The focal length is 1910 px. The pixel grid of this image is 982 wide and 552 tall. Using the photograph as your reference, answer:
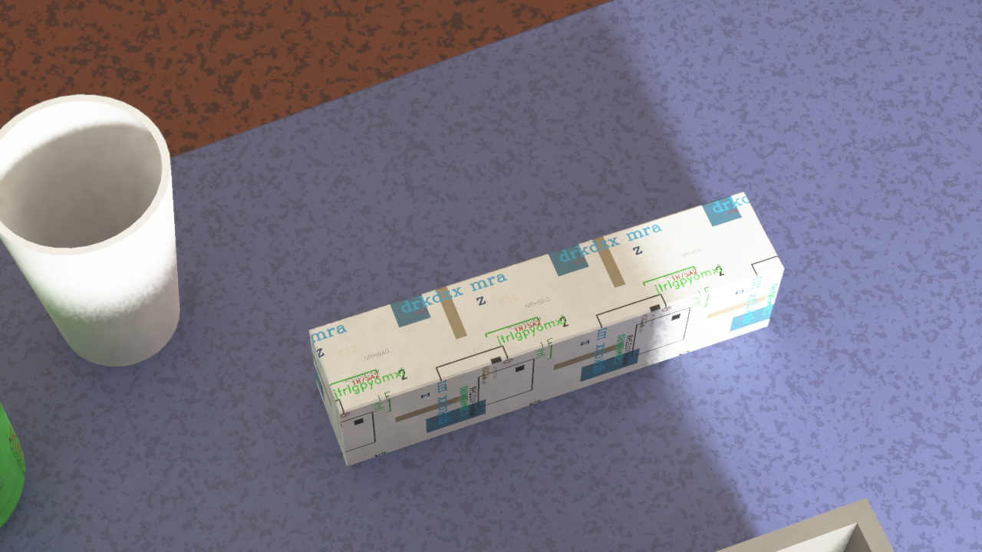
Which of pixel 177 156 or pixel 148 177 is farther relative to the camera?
pixel 177 156

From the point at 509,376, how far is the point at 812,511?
0.423ft

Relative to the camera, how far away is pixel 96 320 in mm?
723

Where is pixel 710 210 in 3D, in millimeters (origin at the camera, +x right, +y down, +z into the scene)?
(86, -26, 749)

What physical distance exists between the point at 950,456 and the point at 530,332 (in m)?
0.176

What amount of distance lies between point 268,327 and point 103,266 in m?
0.108

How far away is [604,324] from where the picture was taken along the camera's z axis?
0.723m

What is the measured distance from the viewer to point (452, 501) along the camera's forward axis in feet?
2.423

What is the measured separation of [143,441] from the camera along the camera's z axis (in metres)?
0.750

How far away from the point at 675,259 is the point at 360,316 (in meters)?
0.123

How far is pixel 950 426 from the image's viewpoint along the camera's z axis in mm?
757

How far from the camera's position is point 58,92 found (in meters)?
1.626

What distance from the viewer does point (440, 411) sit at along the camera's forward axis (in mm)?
733

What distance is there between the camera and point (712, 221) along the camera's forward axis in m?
0.746

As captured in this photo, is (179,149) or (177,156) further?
(179,149)

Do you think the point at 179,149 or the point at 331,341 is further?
the point at 179,149

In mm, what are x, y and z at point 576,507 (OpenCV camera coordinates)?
(33, 90, 738)

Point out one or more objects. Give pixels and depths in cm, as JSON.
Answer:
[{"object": "cup", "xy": [87, 199], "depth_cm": 74.8}]
